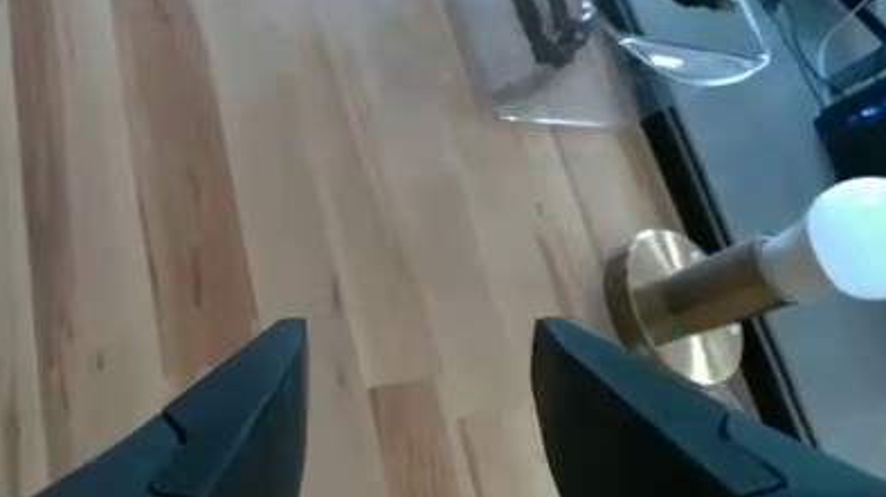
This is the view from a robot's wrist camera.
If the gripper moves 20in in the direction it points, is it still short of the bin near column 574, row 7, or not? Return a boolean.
false
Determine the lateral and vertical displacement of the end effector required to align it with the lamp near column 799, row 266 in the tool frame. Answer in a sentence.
You'd move 8.1in right and 3.6in down.
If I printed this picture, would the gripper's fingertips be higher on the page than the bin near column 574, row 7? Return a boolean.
False.
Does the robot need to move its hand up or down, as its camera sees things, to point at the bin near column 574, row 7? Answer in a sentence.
The answer is up.
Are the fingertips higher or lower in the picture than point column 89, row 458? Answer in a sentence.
In the picture, the fingertips appear higher than point column 89, row 458.
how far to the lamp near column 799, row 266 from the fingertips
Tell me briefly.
approx 12.8in
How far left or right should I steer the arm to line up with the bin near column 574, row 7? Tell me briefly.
Around 4.3in right.
